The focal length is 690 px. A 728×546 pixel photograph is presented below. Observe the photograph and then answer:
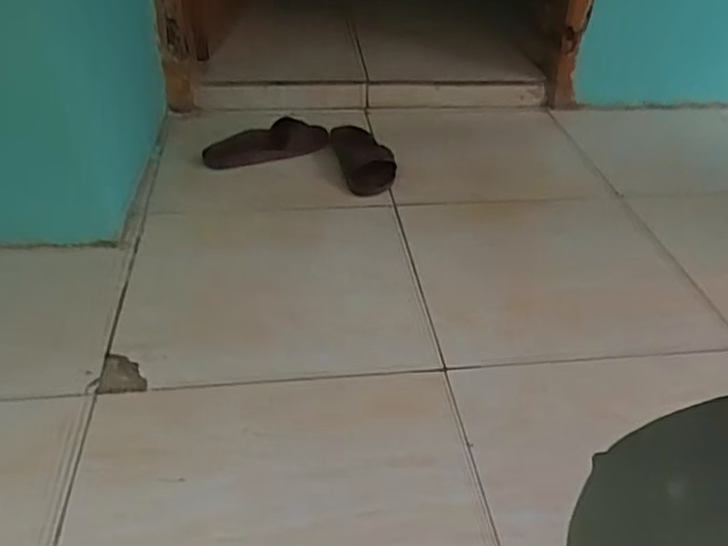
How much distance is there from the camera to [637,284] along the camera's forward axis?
3.203ft

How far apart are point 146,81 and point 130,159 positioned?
17.2 cm

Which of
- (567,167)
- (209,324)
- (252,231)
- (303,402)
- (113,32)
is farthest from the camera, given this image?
(567,167)

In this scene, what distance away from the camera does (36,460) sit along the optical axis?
26.83 inches

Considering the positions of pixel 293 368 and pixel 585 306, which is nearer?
pixel 293 368

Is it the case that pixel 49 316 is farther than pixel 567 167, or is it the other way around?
pixel 567 167

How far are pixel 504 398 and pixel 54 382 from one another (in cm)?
50.9

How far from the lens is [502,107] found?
1533 millimetres

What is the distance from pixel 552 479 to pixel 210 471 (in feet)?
1.114

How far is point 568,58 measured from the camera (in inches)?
62.00

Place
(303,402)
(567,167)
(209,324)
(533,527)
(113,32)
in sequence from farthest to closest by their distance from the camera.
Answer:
(567,167)
(113,32)
(209,324)
(303,402)
(533,527)

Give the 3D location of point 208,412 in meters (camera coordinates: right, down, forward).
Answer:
(-0.165, 0.149, 0.739)

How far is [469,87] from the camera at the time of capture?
1.514 m

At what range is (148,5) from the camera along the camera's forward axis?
4.034 ft

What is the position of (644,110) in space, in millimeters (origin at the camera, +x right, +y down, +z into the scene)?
(674, -392, 1648)

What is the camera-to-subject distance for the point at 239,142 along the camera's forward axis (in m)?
1.261

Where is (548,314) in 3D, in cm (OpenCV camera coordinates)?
(23.7, 5.4, 88.1)

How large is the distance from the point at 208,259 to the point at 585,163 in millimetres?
849

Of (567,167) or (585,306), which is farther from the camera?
(567,167)

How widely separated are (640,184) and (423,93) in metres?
0.537

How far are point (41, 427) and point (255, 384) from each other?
0.221 metres

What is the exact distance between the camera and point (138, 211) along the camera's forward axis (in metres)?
1.097

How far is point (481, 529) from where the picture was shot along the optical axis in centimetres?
63.5
